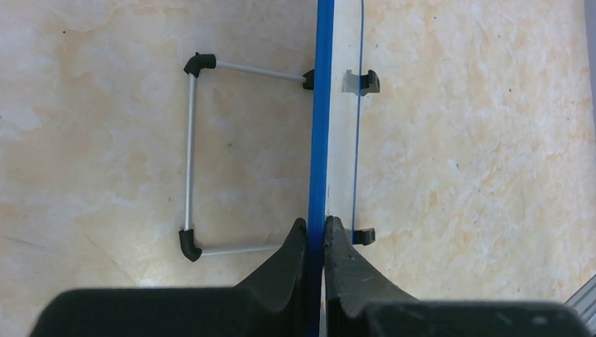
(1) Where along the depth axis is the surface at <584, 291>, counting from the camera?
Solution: about 601 mm
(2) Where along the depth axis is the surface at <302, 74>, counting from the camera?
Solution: about 329 mm
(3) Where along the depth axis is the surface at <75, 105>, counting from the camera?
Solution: about 248 mm
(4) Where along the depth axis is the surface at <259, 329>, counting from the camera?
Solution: about 38 mm
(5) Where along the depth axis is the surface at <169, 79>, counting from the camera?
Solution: about 276 mm
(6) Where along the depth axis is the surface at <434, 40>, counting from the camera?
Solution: about 409 mm
